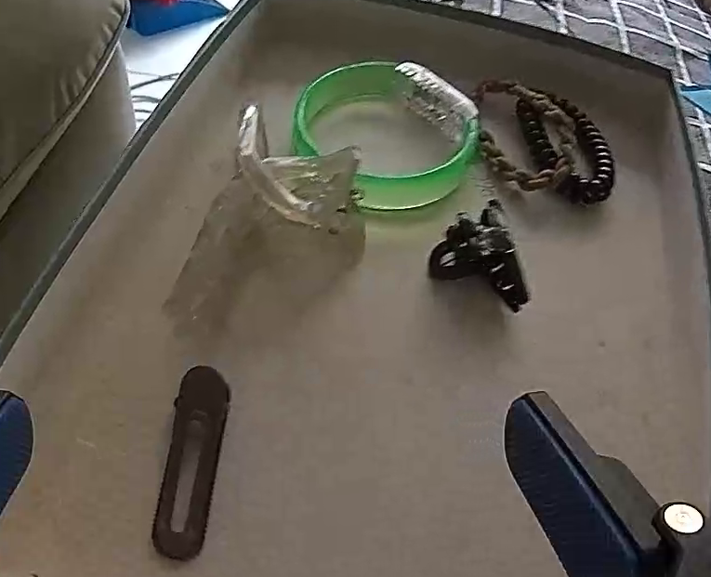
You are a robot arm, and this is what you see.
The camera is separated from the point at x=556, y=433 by 96 millimeters.
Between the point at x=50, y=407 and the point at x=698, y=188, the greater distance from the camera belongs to the point at x=698, y=188.
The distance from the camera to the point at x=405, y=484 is 164 millimeters.
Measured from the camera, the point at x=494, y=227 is 204 millimeters away.
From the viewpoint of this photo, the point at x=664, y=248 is 217 millimeters away.
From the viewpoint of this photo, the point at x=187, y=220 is 203 millimeters away.
